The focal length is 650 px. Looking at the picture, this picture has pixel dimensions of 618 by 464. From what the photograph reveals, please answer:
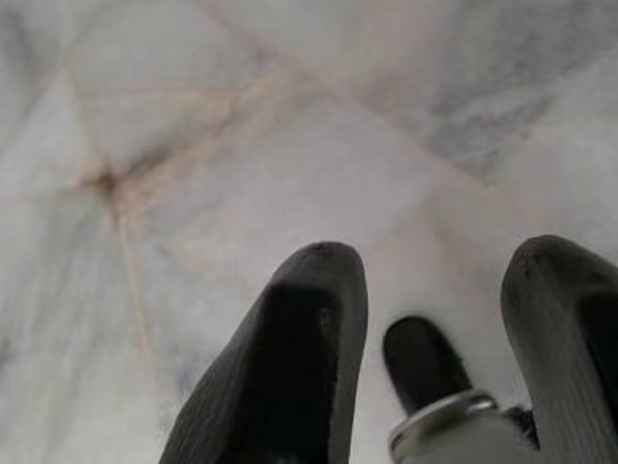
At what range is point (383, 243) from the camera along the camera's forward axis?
67.5 centimetres

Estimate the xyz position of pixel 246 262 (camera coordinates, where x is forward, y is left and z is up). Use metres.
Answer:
(0.704, 0.065, -0.032)

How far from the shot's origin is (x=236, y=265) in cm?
70.5

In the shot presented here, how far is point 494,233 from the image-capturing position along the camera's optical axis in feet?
2.138

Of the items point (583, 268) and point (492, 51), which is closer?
point (583, 268)

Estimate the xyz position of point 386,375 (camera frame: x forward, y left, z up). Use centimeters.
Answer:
(67.2, -8.0, -14.9)

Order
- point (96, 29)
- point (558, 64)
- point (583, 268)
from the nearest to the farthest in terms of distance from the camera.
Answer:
1. point (583, 268)
2. point (558, 64)
3. point (96, 29)

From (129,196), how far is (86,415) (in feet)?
0.773

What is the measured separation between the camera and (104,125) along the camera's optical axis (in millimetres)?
748

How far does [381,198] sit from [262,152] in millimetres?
138

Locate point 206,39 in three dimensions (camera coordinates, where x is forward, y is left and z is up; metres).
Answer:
(0.733, 0.112, 0.213)

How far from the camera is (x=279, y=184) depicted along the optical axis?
702 mm

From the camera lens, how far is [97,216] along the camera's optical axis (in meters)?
0.740

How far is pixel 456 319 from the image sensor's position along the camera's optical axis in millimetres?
653

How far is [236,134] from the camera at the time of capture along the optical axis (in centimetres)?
71.6

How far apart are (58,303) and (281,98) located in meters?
0.327

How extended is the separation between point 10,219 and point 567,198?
23.72 inches

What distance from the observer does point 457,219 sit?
660mm

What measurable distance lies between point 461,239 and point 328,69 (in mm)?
231

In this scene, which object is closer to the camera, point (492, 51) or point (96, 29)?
point (492, 51)

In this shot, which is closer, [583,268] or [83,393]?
[583,268]

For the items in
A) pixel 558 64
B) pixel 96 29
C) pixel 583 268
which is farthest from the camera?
pixel 96 29

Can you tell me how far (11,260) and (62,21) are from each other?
0.278 m
